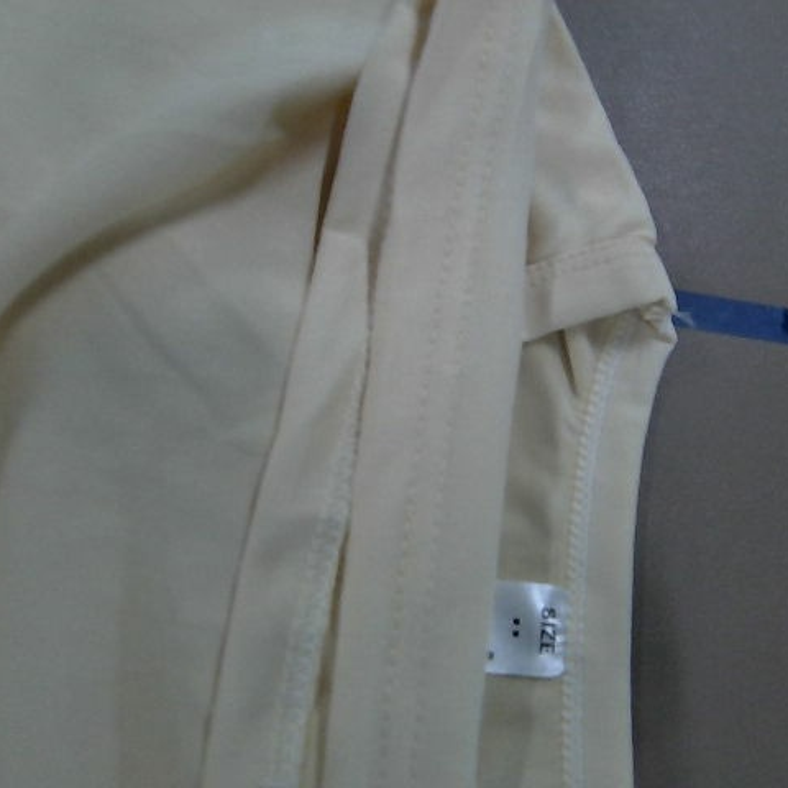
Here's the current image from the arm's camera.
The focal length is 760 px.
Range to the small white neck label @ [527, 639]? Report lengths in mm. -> approx. 166mm
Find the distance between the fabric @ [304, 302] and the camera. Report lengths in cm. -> approx. 17cm
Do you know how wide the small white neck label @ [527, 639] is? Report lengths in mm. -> approx. 16mm
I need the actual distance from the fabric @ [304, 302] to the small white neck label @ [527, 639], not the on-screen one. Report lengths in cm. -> approx. 9cm
